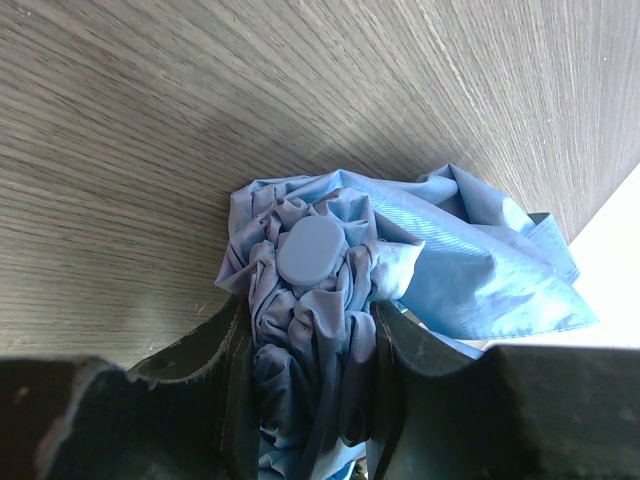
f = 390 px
In which direction and by how much should the end effector translate sideways to align with the umbrella near (471, 270) in centimetres?

6cm right.

Range to the umbrella near (471, 270) in centimetres?

14cm.

